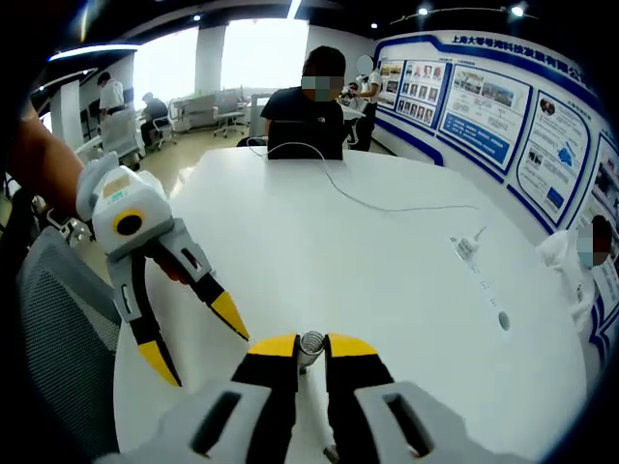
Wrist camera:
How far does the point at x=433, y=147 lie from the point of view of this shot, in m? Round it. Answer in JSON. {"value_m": 2.26}
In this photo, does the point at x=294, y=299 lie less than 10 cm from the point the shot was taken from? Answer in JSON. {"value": false}
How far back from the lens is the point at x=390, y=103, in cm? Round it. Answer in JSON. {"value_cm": 302}
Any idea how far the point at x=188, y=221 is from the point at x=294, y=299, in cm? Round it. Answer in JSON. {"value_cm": 24}
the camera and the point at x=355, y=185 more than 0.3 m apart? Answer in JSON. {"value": true}
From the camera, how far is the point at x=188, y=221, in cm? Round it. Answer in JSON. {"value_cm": 32}
